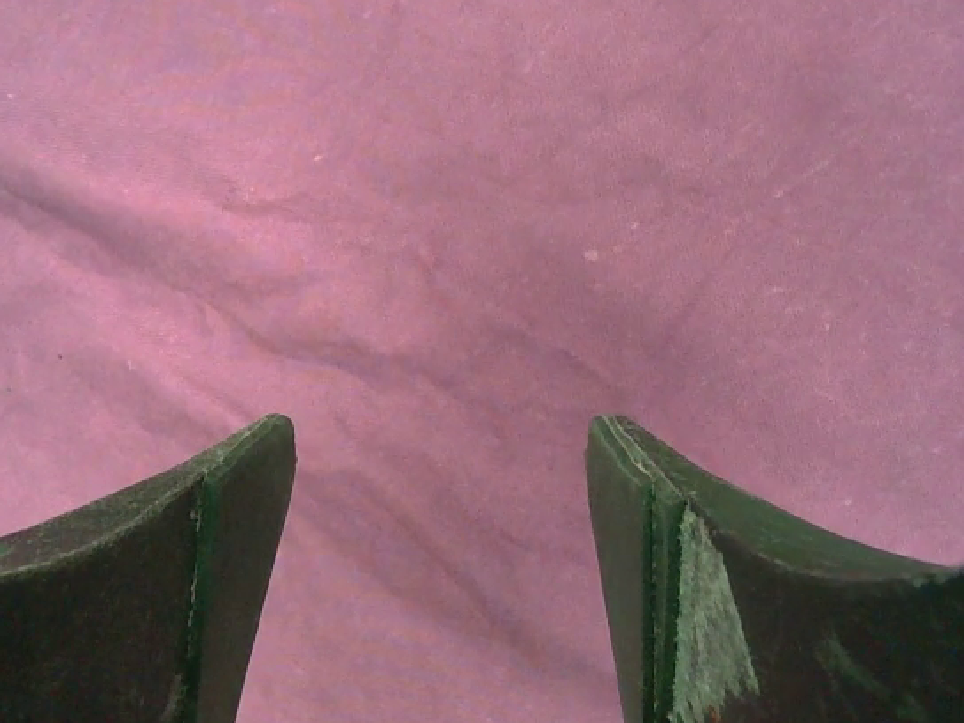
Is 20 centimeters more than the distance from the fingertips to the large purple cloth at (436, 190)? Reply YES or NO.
YES
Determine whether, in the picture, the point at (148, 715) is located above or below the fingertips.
below
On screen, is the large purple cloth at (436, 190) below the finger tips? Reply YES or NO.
NO
